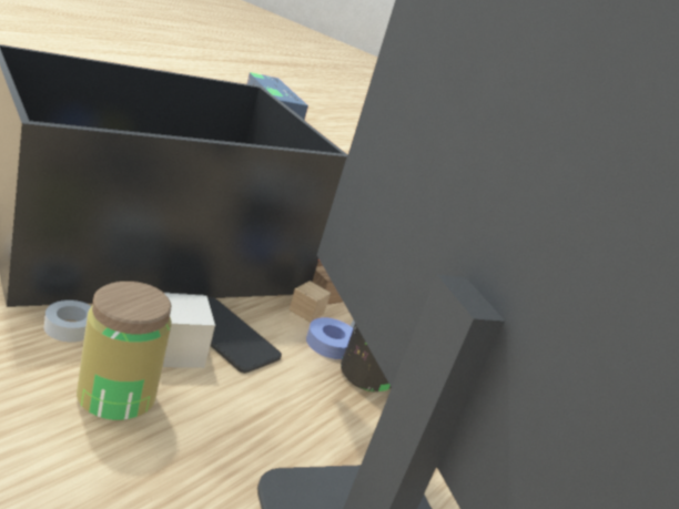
How much distance separates the camera from the phone @ (240,340) (centimeters)? Leave out the unit.
79.5
depth from camera for the point at (219,377)
I need it in centimeters. Leave out the unit.
73.6
i need the depth for the cube @ (189,332)
I need it in centimeters. Leave out the unit.
71.2
Q: distance between the cube @ (189,332) and the jar @ (123,350) (centimeters)? Leave out the unit.
12.5
Tell me the distance from the viewpoint to the point at (669,237). I need it in centimeters. Leave out the unit.
31.9
So which is further, the point at (150,319) or the point at (470,354)?
point at (150,319)
